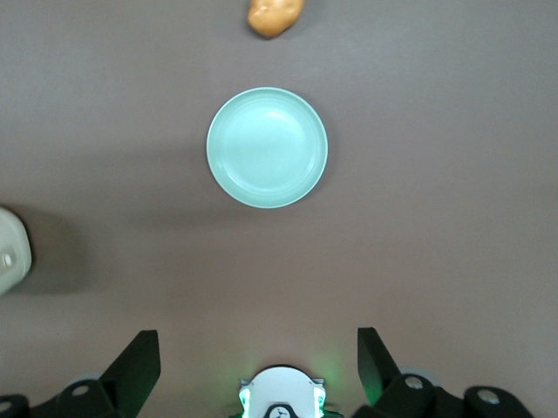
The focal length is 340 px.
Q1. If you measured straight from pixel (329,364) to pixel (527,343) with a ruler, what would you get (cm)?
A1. That's roughly 41.8cm.

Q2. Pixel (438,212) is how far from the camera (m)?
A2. It's about 0.608m away.

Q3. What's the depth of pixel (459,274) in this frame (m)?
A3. 0.648m.

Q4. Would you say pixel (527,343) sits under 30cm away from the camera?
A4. No.

